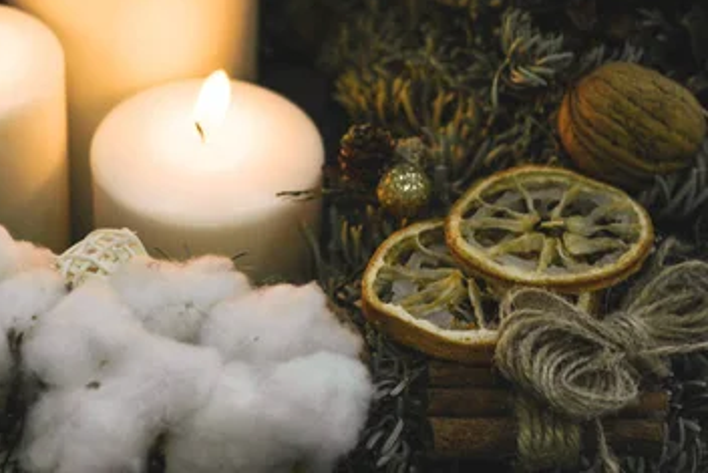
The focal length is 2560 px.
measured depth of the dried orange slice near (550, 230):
62.7 centimetres
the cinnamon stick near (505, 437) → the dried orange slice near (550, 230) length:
5.9 centimetres
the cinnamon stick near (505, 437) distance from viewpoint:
59.3 centimetres
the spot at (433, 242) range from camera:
64.1 centimetres
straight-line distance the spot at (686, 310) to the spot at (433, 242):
6.5 centimetres
